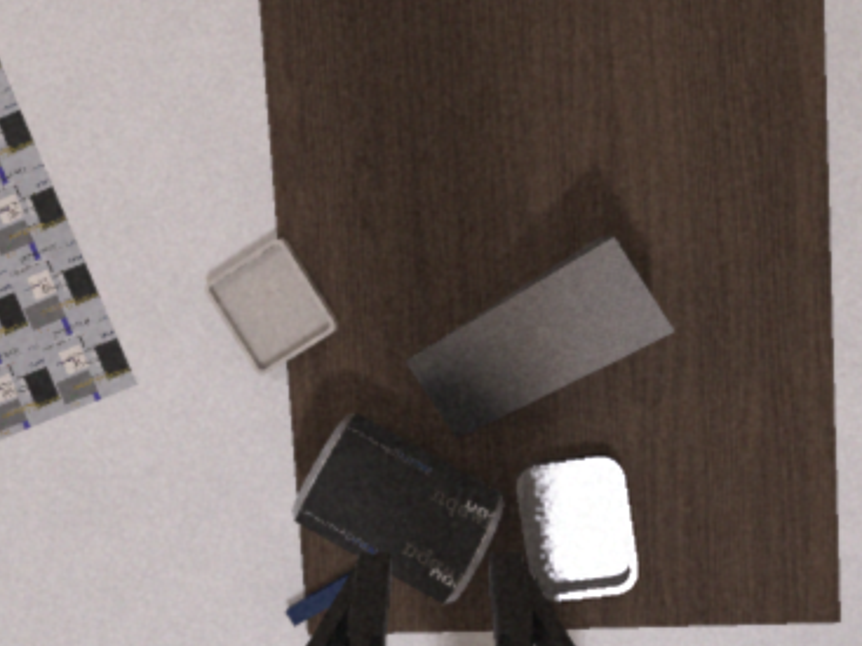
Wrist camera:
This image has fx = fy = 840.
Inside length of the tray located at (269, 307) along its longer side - 0.064 m
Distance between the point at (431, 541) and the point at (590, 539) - 0.121 m
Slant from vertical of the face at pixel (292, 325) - 90°
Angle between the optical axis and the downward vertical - 9°
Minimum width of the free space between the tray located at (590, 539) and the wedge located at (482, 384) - 0.037 m
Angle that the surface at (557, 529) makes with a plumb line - 90°
